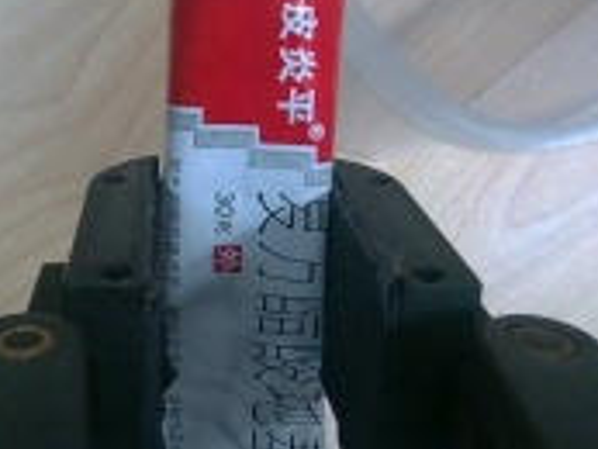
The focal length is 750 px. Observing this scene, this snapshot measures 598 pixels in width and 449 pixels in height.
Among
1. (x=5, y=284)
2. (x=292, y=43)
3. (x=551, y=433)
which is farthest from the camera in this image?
(x=5, y=284)

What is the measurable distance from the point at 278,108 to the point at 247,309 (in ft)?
0.084

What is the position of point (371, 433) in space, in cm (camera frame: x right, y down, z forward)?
(0.7, 2.3, 8.5)

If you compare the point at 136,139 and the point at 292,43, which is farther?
the point at 136,139

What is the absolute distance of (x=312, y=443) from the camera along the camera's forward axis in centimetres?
9.9

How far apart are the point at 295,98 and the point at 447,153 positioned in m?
0.158

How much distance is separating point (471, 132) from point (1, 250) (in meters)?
0.151

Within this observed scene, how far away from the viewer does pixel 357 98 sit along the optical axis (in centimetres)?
23.9

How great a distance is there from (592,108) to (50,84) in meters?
0.169

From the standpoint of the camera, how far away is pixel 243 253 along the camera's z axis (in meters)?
0.096

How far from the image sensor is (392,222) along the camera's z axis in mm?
93

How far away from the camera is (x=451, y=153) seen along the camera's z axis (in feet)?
0.800

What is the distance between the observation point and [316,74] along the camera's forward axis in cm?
9.2

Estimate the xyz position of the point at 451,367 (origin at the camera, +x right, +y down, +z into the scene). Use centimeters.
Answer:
(1.5, 1.5, 8.3)

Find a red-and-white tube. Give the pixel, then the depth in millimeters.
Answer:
[250,115], 92 millimeters

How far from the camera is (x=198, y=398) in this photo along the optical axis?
3.83 inches

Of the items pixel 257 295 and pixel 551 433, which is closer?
pixel 551 433

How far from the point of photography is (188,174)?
93 millimetres
